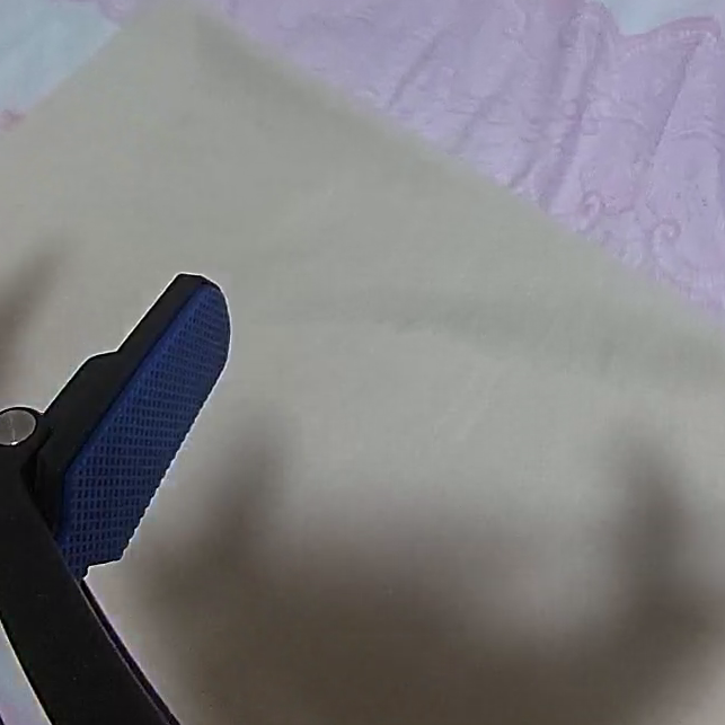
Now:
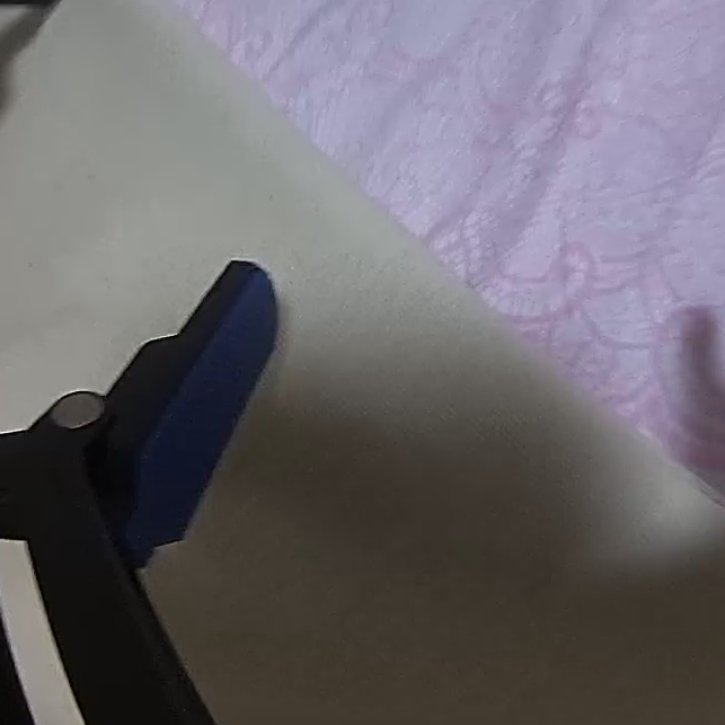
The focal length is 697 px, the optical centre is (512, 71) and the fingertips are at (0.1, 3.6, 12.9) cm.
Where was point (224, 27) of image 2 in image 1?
[344, 87]
